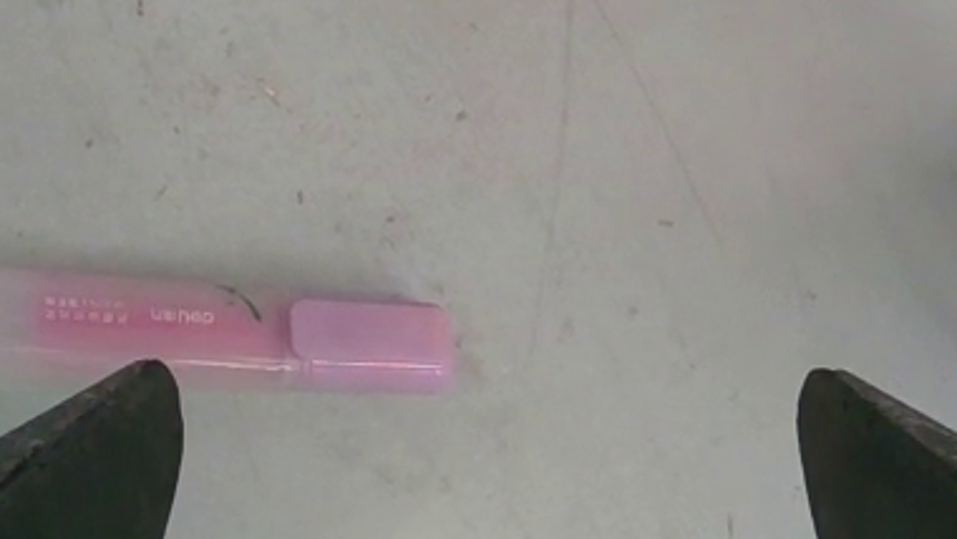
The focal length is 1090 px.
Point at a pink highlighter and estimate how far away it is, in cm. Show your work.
Pixel: (39, 326)
Edge pixels: (189, 383), (195, 282)
Span in the image = √((195 − 189)² + (383 − 282)²) = 101 px
True span ≈ 2.2 cm
Distance = focal length × true span / span in the image = 1090 × 2.2 / 101 = 23.7 cm
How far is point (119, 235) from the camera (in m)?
0.25
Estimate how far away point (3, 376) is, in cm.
22.7
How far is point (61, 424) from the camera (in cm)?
12.0
